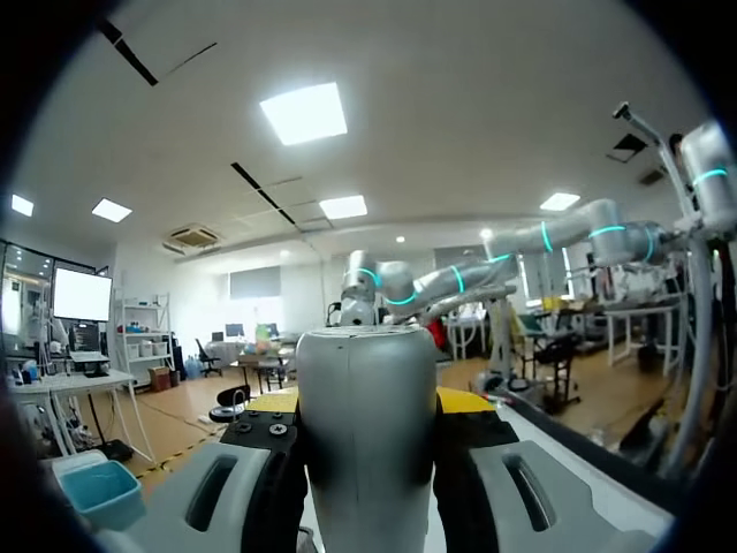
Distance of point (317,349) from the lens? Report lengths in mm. 77 mm
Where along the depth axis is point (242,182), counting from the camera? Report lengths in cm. 227.5 cm
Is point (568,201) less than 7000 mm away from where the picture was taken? Yep
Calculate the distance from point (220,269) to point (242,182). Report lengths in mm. 3443 mm
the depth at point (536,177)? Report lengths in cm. 260.4 cm
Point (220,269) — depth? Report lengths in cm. 488.3 cm
